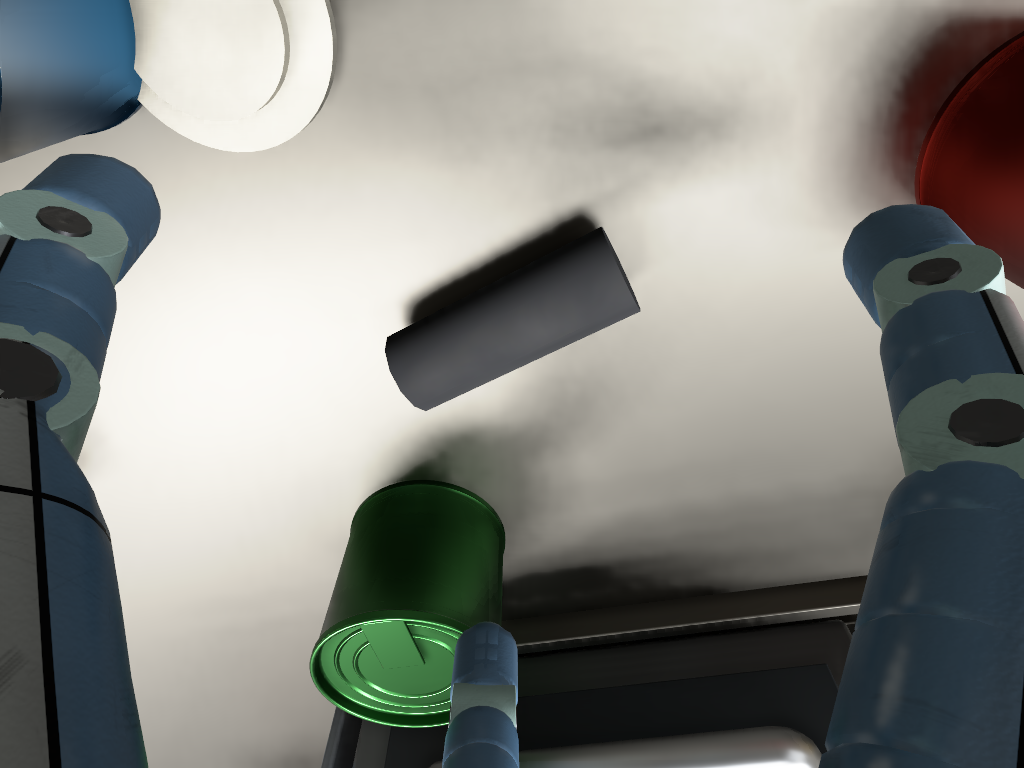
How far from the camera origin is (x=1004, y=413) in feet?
0.218

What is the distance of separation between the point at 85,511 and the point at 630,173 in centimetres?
14.8

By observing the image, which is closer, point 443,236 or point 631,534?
point 443,236

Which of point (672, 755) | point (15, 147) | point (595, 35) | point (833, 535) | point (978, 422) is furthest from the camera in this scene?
point (833, 535)

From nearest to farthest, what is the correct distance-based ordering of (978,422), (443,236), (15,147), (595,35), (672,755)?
(978,422) → (15,147) → (595,35) → (443,236) → (672,755)

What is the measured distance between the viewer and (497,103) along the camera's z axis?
0.158m

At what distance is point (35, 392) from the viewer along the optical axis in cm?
6.5

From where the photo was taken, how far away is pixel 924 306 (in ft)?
0.282

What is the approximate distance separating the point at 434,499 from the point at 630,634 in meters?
0.108

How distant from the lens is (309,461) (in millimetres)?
225

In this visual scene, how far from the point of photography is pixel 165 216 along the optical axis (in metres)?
0.175

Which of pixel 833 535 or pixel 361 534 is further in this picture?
pixel 833 535

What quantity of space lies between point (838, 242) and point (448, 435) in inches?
5.41

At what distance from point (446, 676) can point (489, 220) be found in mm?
147

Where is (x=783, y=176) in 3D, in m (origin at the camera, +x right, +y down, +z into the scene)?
(0.074, -0.057, 0.167)

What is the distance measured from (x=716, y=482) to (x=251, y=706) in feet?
0.864

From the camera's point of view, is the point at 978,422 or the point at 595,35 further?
the point at 595,35

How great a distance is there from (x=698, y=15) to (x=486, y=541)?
17.2 centimetres

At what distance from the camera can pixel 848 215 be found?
0.567ft

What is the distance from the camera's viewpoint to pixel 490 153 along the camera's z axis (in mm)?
164

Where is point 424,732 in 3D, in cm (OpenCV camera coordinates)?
(-3.5, 14.1, 24.7)

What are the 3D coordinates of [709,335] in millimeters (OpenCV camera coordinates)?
(63, -15, 194)

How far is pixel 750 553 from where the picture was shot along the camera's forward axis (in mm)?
250
